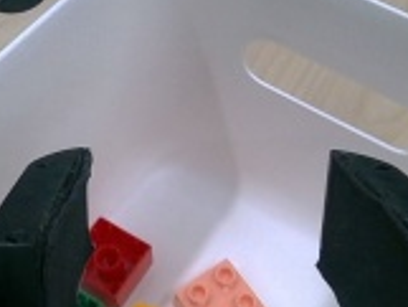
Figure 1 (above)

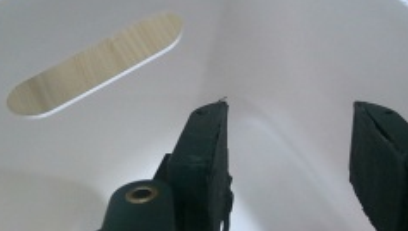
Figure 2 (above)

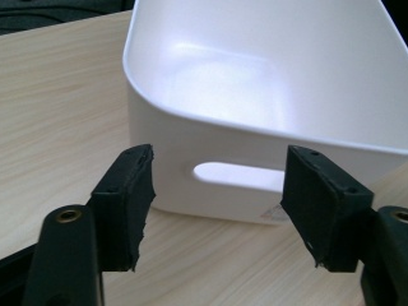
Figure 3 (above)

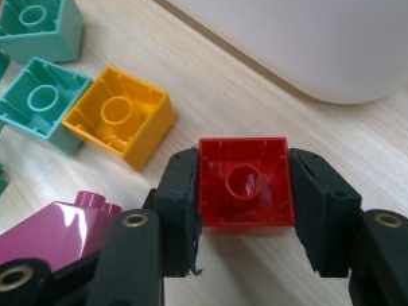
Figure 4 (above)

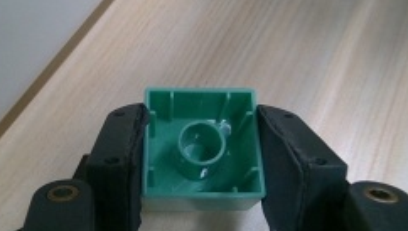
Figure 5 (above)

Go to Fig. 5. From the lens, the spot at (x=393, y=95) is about 6.0 inches away.
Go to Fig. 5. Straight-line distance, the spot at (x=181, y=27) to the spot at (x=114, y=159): 3.6 inches.
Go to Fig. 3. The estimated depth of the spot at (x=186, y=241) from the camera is 9.4 inches.
